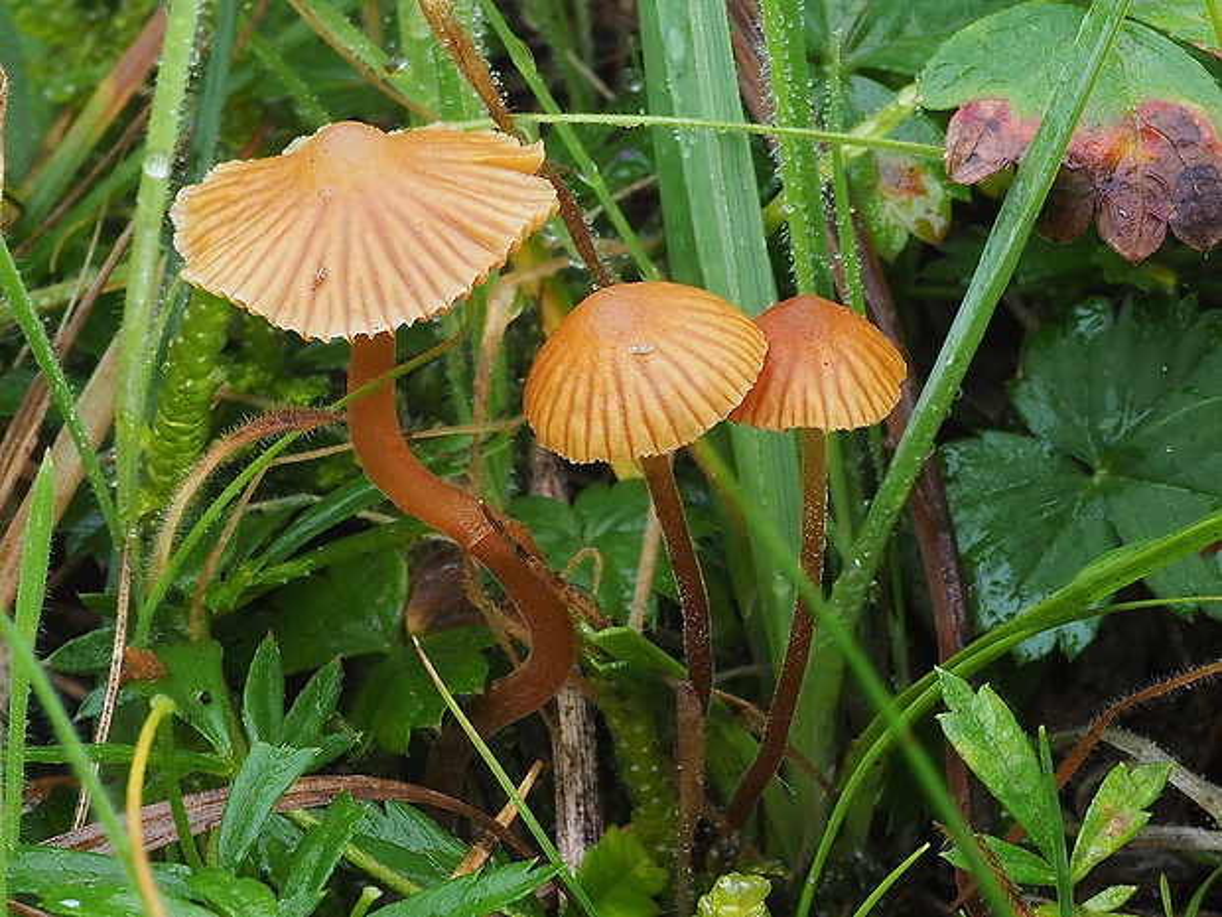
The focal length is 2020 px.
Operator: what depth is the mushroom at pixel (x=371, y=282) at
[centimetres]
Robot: 11.7 cm.
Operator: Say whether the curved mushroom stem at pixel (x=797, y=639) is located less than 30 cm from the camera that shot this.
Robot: Yes.
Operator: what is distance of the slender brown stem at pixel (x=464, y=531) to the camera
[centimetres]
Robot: 13.3 cm.
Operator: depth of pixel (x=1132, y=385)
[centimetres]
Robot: 15.9 cm.
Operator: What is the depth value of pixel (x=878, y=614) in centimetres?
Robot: 15.6 cm.
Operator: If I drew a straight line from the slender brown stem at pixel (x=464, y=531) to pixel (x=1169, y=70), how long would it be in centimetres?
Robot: 5.8 cm.
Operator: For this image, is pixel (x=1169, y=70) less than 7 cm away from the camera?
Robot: No.
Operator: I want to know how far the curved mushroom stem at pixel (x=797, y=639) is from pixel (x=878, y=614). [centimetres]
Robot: 2.2 cm.
